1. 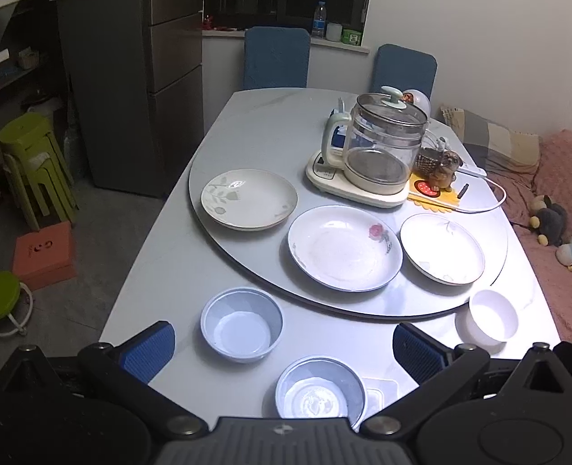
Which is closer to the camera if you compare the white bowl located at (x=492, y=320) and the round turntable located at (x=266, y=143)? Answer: white bowl
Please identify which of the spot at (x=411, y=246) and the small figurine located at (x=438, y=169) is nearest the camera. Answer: spot at (x=411, y=246)
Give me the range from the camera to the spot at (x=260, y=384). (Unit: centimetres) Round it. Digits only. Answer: 45
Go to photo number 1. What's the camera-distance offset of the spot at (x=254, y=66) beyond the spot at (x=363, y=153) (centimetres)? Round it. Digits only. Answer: 103
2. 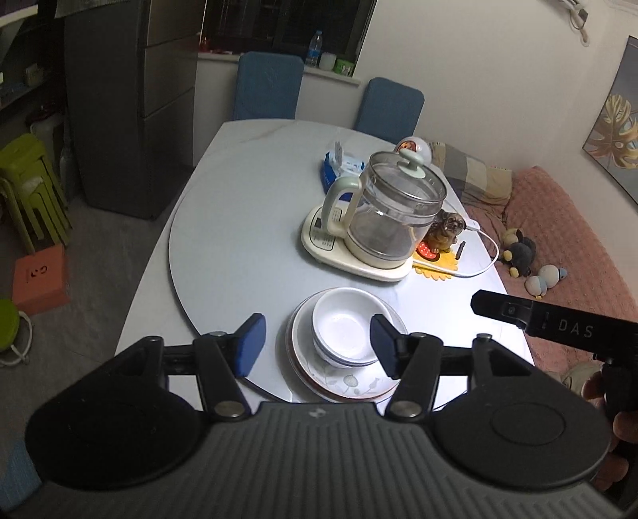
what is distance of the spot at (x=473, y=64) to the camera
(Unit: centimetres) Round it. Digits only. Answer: 142
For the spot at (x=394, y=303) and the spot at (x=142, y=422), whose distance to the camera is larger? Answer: spot at (x=394, y=303)
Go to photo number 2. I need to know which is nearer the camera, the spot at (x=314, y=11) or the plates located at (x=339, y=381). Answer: plates located at (x=339, y=381)
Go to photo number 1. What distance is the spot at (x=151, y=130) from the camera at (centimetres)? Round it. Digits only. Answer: 160
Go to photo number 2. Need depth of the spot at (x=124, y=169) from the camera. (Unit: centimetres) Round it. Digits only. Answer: 132
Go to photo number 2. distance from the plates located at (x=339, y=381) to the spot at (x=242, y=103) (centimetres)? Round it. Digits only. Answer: 152
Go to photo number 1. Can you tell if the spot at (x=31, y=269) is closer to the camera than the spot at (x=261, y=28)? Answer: yes
